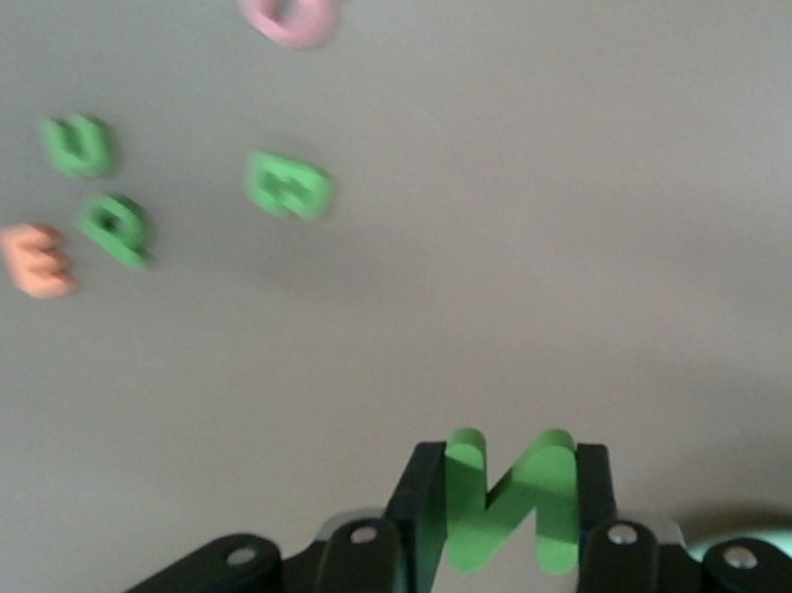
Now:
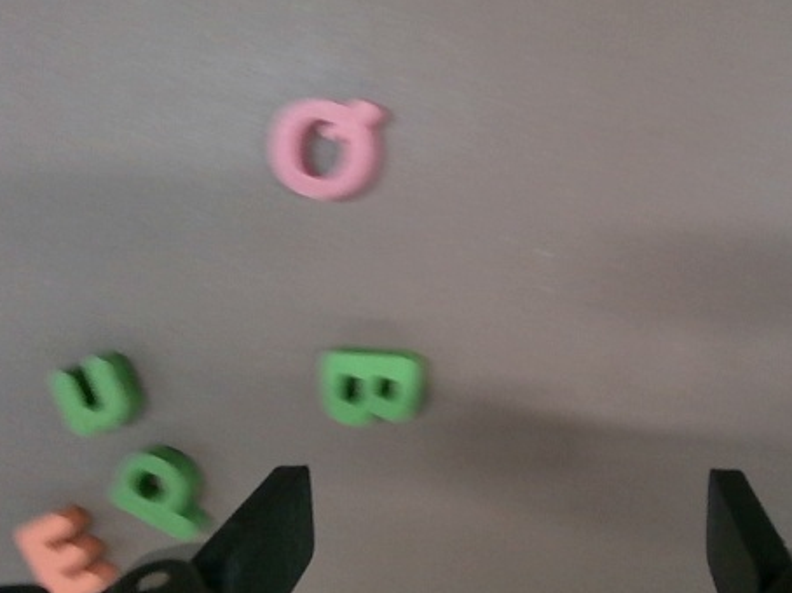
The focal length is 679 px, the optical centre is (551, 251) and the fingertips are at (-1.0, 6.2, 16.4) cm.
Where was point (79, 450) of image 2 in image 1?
[57, 182]
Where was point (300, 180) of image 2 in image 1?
[260, 20]
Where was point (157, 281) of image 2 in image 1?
[140, 72]
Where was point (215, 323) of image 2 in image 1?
[179, 114]
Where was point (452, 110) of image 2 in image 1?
out of view
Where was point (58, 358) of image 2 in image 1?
[51, 109]
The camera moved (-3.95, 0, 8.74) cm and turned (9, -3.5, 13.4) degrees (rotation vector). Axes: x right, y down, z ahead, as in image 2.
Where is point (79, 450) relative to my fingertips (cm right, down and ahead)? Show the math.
In image 1: (57, 182)
Lens distortion: small
Without the rotation = (57, 182) rotated by (-9, 3.5, -13.4) degrees = (123, 397)
Disparity in y = 397 - 450 = -53 px
Pixels from centre = 397 - 251 = 146 px
Depth = (focal length * move down - pixels from centre * move ahead) / disparity = (679 * 0 - 146 * 8.74) / (-53) = (0 - 1276.04) / (-53) = -1276.04 / (-53) = 24.1 cm
Right of the camera ≈ -17.0 cm
Down from the camera ≈ 7.2 cm
Offset = (right, down, depth) - fingertips = (-17.0, 7.2, 24.1) - (-1.0, 6.2, 16.4) = (-16.0, 1.0, 7.7) cm
Between the fingers? no
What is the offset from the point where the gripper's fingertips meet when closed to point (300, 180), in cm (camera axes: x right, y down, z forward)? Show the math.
In image 1: (260, 20)
Lens distortion: small, but the point shifts too little to triangulate reliably
Depth ≈ 22.0 cm
Right of the camera = (x - centre x) * depth / focal length = (300 - 551) * 22.0 / 679 = -8.1 cm
Down from the camera = (y - centre y) * depth / focal length = (180 - 251) * 22.0 / 679 = -2.3 cm
Offset = (right, down, depth) - fingertips = (-8.1, -2.3, 22.0) - (-1.0, 6.2, 16.4) = (-7.1, -8.5, 5.6) cm
Between the fingers? no
